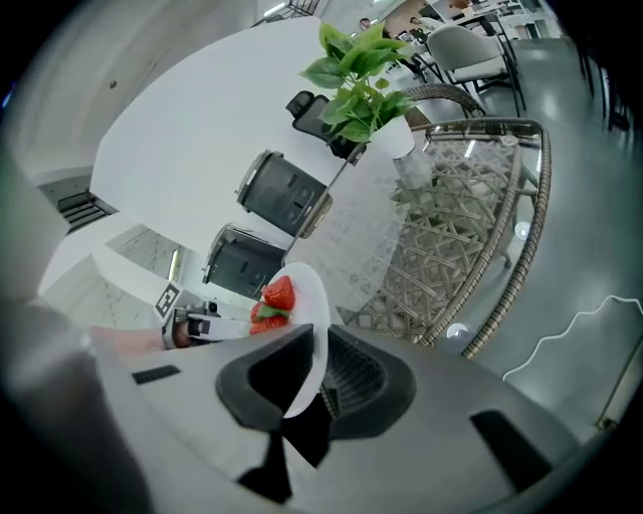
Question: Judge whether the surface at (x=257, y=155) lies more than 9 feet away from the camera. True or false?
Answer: false

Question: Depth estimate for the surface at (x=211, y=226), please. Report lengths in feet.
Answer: 5.6 feet

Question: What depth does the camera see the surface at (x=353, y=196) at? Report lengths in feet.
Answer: 1.5 feet

